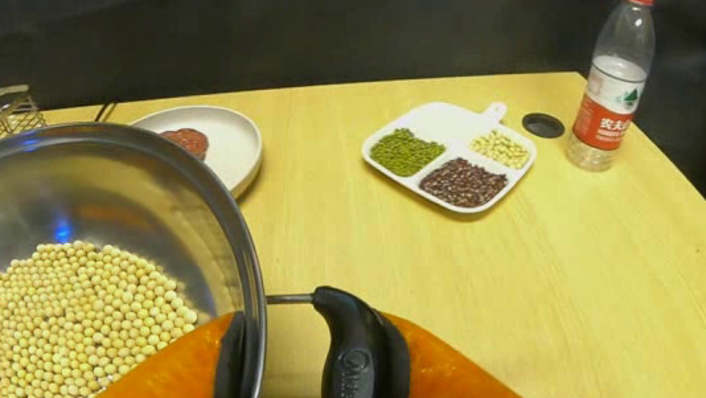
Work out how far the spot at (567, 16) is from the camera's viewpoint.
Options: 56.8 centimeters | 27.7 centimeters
56.8 centimeters
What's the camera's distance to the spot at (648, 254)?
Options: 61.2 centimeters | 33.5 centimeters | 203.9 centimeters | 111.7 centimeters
33.5 centimeters
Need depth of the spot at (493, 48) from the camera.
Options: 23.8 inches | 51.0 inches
23.8 inches
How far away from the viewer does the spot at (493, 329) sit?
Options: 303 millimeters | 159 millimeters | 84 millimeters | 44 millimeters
303 millimeters
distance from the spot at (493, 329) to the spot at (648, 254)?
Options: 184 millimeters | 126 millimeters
184 millimeters
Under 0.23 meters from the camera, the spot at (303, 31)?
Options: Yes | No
No
